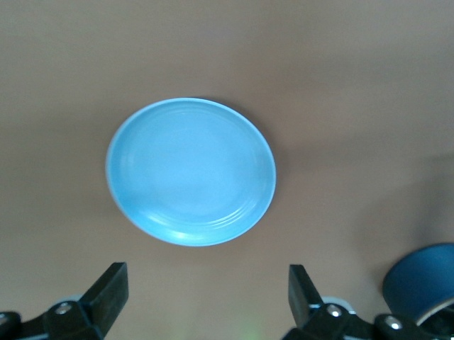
Operator: Need the vertical delta between the gripper's pointing axis and the dark pot at (421, 280) in gripper coordinates. Tell me briefly.
Robot: 11.4 centimetres down relative to the gripper axis.
Operator: Left or right: where is the dark pot at (421, 280) relative to the jaws? Tell me briefly.
Robot: Right.
Operator: What is the depth gap between the gripper fingertips and the dark pot at (421, 280), along the approach direction only? Tell me briefly.
Robot: Still 19.3 centimetres.
